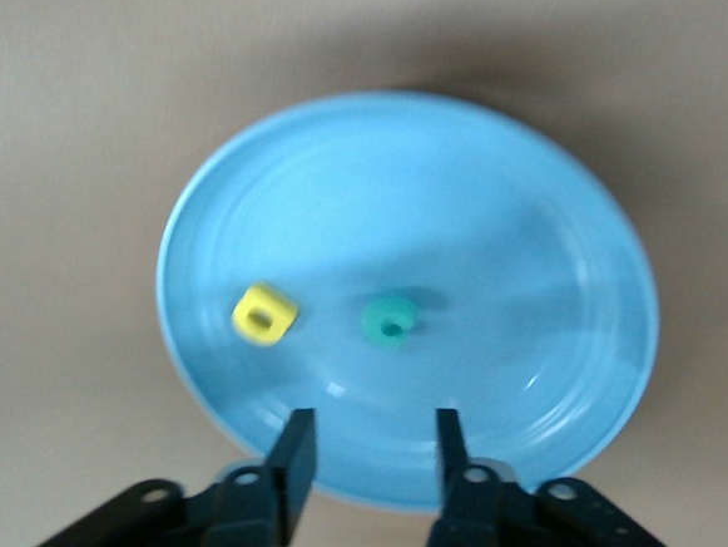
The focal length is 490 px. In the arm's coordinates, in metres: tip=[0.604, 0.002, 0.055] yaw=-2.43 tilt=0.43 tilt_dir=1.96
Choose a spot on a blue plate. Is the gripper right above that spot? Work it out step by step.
Blue plate: pixel (360, 202)
Spot straight below the gripper: (397, 336)
Error right in the picture ≈ -0.014 m
Error up in the picture ≈ 0.059 m
Picture right, in the arm's axes = (cos(yaw), sin(yaw)) = (cos(-2.43), sin(-2.43)) = (-0.757, -0.653)
Picture up, in the arm's axes = (-sin(yaw), cos(yaw)) = (0.653, -0.757)
Move = error right × picture right + error up × picture up = -0.014 × (-0.757, -0.653) + 0.059 × (0.653, -0.757) = (0.049, -0.036) m
New position = tip + move = (0.604, 0.002) + (0.049, -0.036) = (0.653, -0.034) m
Distance to move = √(0.049² + (-0.036)²) = 0.061 m
Lined up (within 0.02 m)? 0.061 ≥ 0.02, so no
